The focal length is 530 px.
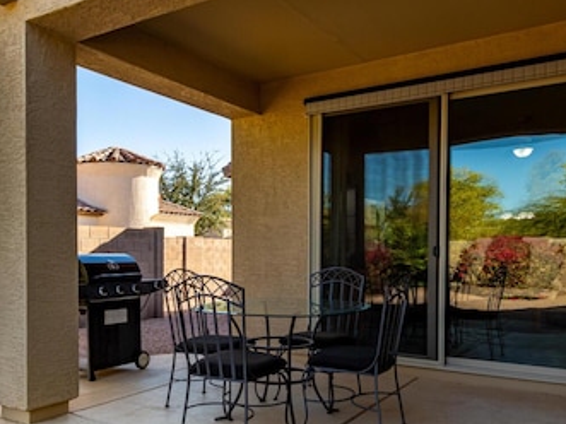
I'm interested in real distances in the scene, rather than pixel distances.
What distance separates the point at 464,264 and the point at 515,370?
990 mm

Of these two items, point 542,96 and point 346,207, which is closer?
point 542,96

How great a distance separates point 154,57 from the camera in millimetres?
4645

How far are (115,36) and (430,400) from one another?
148 inches

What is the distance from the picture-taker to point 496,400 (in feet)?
13.4

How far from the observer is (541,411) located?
3840 mm

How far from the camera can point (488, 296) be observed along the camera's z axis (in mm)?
4838

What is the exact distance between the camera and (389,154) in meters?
5.38

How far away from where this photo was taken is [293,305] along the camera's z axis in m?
4.04

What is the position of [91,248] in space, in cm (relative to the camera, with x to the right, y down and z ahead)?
(-309, 60, 832)

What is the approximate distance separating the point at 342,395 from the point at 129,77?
3281 millimetres

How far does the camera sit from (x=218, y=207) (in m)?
25.7

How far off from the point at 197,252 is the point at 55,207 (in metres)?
6.62

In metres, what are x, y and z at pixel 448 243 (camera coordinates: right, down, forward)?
(1.50, 0.30, 4.99)

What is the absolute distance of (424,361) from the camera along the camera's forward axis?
16.5 ft

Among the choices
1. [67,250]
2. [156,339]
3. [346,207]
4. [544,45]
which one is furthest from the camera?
[156,339]

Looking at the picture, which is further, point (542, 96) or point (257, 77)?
point (257, 77)

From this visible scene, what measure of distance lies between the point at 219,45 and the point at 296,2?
3.53ft

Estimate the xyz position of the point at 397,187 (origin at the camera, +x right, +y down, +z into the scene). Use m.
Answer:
(1.11, -0.24, 5.31)

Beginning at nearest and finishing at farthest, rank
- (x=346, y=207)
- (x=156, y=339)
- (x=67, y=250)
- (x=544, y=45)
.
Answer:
(x=67, y=250) < (x=544, y=45) < (x=346, y=207) < (x=156, y=339)

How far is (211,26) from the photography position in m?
4.46

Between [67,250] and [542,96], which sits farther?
[542,96]

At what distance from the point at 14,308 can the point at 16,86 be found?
4.86ft
